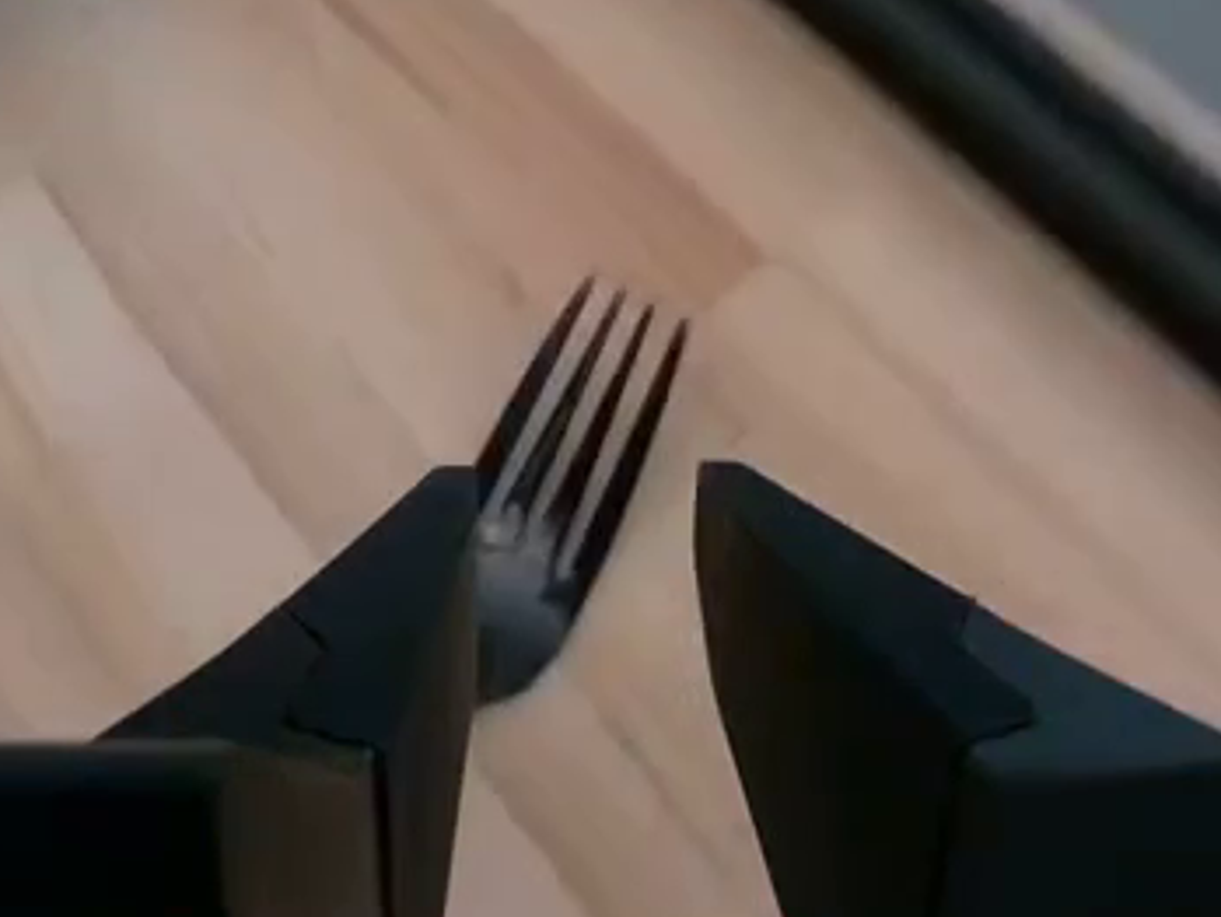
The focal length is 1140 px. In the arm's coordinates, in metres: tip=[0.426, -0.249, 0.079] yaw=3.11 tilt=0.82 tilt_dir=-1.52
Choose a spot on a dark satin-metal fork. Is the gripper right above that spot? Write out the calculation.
Dark satin-metal fork: at (572, 463)
Spot straight below the gripper: (600, 646)
Offset right in the picture ≈ -0.003 m
Offset up in the picture ≈ 0.029 m
Picture right, in the arm's axes = (cos(yaw), sin(yaw)) = (cos(3.11), sin(3.11)) = (-1.000, 0.032)
Picture up, in the arm's axes = (-sin(yaw), cos(yaw)) = (-0.032, -1.000)
Move = offset right × picture right + offset up × picture up = -0.003 × (-1.000, 0.032) + 0.029 × (-0.032, -1.000) = (0.002, -0.029) m
Goal = tip + move = (0.426, -0.249) + (0.002, -0.029) = (0.428, -0.278) m
Distance to move = √(0.002² + (-0.029)²) = 0.029 m
Lined up (within 0.02 m)? 0.029 ≥ 0.02, so no
